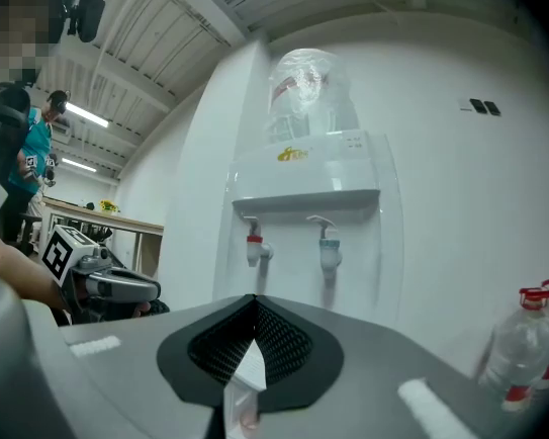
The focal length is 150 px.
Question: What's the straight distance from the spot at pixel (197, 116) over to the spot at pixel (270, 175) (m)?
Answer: 1.097 m

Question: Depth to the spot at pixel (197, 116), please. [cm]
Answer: 91.5 cm

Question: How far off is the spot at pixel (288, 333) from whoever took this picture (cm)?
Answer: 6.8 cm

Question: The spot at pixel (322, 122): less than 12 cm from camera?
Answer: No

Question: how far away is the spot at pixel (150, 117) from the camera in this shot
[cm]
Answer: 216.9 cm

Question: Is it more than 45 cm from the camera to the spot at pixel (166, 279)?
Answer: Yes

